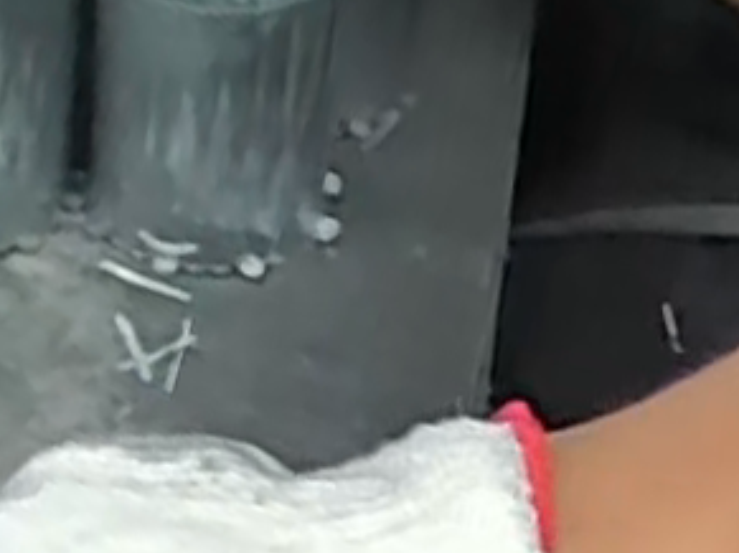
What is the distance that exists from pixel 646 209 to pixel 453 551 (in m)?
0.628

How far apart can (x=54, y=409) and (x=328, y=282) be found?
0.131 meters

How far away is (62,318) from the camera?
59.8cm

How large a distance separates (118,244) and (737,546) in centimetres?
38.3

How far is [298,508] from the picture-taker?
0.282 meters

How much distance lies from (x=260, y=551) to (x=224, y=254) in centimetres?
36.9

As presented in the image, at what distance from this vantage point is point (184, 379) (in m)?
0.586

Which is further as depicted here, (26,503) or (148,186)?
(148,186)

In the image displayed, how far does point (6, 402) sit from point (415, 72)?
24.7cm

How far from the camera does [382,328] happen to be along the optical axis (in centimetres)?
63.9

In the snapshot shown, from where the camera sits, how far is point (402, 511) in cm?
27.9

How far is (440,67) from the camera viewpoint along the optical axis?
732 millimetres

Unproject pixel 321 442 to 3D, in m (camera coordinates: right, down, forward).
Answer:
(-0.017, 0.058, 0.594)

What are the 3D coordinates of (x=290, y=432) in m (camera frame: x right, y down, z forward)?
(-0.027, 0.054, 0.594)

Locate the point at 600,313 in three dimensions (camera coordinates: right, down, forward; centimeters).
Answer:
(11.8, 1.9, 89.4)

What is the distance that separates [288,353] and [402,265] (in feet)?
0.230

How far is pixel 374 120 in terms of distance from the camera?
0.717m

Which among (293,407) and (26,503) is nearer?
(26,503)

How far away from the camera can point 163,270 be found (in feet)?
2.069

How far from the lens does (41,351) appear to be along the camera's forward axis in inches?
22.90
